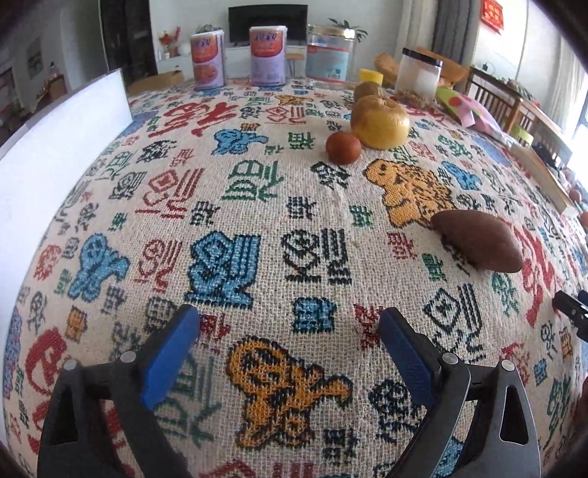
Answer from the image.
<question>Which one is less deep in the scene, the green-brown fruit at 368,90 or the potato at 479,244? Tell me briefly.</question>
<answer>Going with the potato.</answer>
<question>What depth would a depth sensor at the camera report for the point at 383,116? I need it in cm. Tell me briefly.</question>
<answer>19.1 centimetres, roughly.</answer>
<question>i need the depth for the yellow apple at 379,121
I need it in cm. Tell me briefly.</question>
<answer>Roughly 19.4 centimetres.</answer>
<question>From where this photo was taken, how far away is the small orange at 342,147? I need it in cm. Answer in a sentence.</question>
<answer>It's roughly 18.7 centimetres from the lens.</answer>
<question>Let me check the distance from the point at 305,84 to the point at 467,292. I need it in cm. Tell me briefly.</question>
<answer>Just about 43.0 centimetres.</answer>
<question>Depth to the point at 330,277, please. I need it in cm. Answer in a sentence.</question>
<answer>That's 13.2 centimetres.</answer>
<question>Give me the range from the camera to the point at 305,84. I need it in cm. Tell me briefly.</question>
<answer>Estimated at 38.0 centimetres.</answer>
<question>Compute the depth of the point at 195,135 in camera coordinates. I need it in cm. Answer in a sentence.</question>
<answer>The depth is 23.5 centimetres.</answer>
